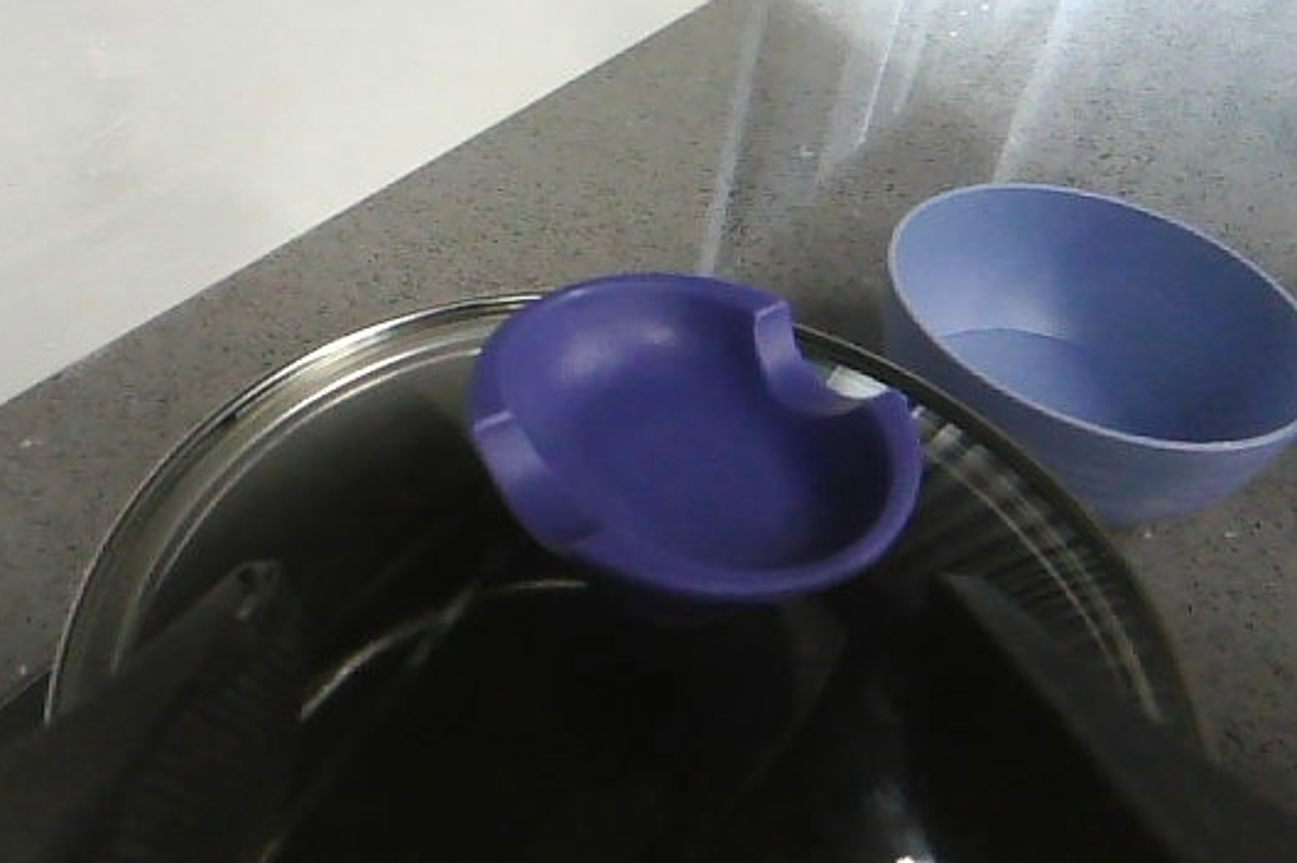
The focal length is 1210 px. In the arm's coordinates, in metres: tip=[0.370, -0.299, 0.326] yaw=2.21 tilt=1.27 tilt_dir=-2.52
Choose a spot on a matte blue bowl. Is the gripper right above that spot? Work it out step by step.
Matte blue bowl: at (1131, 349)
Where the gripper would land: below the image
Error right in the image ≈ 0.220 m
Error up in the image ≈ 0.295 m
Image right, in the arm's axes = (cos(yaw), sin(yaw)) = (cos(2.21), sin(2.21)) = (-0.597, 0.803)
Image up, in the arm's axes = (-sin(yaw), cos(yaw)) = (-0.803, -0.597)
Move = error right × image right + error up × image up = 0.220 × (-0.597, 0.803) + 0.295 × (-0.803, -0.597) = (-0.368, 0.001) m
New position = tip + move = (0.370, -0.299) + (-0.368, 0.001) = (0.002, -0.298) m
Length of the move = √((-0.368)² + 0.001²) = 0.368 m
Lined up (within 0.02 m)? 0.368 ≥ 0.02, so no
